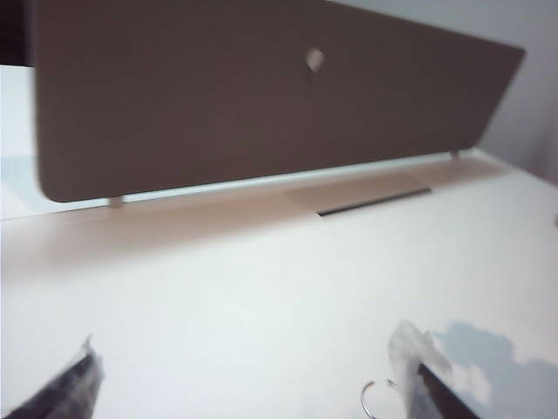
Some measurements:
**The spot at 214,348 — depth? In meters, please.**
The camera is 0.428 meters from the spot at 214,348.

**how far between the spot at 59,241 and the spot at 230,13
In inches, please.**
My estimate is 15.0 inches.

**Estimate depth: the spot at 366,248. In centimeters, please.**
The spot at 366,248 sits about 66.2 centimeters away.

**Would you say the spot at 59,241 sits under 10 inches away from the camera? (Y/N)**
N

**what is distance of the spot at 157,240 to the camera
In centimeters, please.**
About 56.5 centimeters from the camera.

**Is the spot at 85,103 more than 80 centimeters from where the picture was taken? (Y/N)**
N

